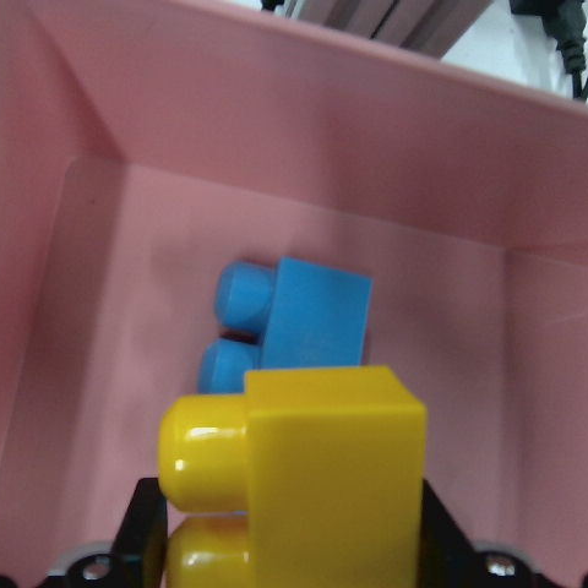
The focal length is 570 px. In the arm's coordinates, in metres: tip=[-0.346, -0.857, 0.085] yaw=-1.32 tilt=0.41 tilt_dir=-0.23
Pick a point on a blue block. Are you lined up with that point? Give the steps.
Blue block: pixel (310, 317)
Going straight down, the gripper lands at: (288, 499)
Error right in the picture ≈ 0.023 m
Error up in the picture ≈ 0.062 m
Picture right, in the arm's axes = (cos(yaw), sin(yaw)) = (cos(-1.32), sin(-1.32)) = (0.248, -0.969)
Picture up, in the arm's axes = (-sin(yaw), cos(yaw)) = (0.969, 0.248)
Move = error right × picture right + error up × picture up = 0.023 × (0.248, -0.969) + 0.062 × (0.969, 0.248) = (0.066, -0.007) m
Goal = tip + move = (-0.346, -0.857) + (0.066, -0.007) = (-0.280, -0.864) m
Distance to move = √(0.066² + (-0.007)²) = 0.066 m
Lined up (within 0.02 m)? 0.066 ≥ 0.02, so no
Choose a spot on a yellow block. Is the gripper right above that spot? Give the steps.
Yellow block: pixel (295, 472)
Going straight down, the gripper lands at: (288, 499)
Error right in the picture ≈ -0.009 m
Error up in the picture ≈ 0.010 m
Picture right, in the arm's axes = (cos(yaw), sin(yaw)) = (cos(-1.32), sin(-1.32)) = (0.248, -0.969)
Picture up, in the arm's axes = (-sin(yaw), cos(yaw)) = (0.969, 0.248)
Move = error right × picture right + error up × picture up = -0.009 × (0.248, -0.969) + 0.010 × (0.969, 0.248) = (0.007, 0.011) m
Goal = tip + move = (-0.346, -0.857) + (0.007, 0.011) = (-0.339, -0.846) m
Distance to move = √(0.007² + 0.011²) = 0.013 m
Lined up (within 0.02 m)? 0.013 < 0.02, so yes
